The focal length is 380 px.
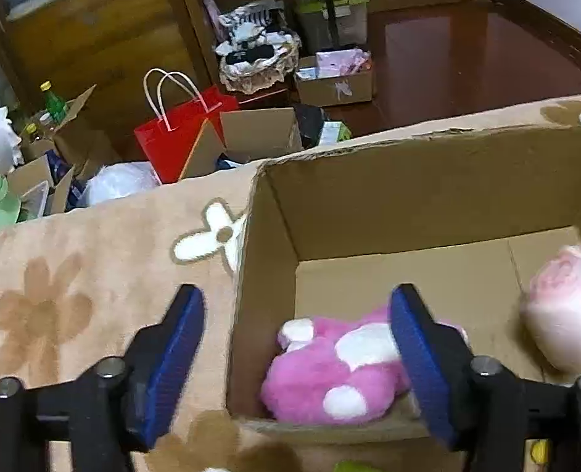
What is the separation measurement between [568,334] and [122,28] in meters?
1.375

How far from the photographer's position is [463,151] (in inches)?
7.97

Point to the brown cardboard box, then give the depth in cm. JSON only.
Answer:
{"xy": [457, 186], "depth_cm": 22.4}

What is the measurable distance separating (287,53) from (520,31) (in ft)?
4.086

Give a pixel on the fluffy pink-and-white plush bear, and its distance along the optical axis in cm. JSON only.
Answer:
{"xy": [334, 371], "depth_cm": 17.8}

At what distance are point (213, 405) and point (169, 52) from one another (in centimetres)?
123.0

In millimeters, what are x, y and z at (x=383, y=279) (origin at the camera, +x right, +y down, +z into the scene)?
(67, 32, 271)

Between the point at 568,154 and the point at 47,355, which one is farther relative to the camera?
the point at 47,355

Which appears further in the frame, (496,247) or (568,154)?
(496,247)

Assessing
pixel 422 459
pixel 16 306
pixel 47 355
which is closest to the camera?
pixel 422 459

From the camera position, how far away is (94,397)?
67 millimetres

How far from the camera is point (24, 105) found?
109.9 cm

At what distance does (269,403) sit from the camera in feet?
0.560

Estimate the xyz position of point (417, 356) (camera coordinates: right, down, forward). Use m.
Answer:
(0.032, 0.031, 0.090)

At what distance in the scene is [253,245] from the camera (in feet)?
0.635

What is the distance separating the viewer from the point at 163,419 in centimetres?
7.5

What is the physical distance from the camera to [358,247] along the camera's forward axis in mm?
279

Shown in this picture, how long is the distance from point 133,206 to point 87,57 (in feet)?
3.549

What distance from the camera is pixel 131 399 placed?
0.232ft
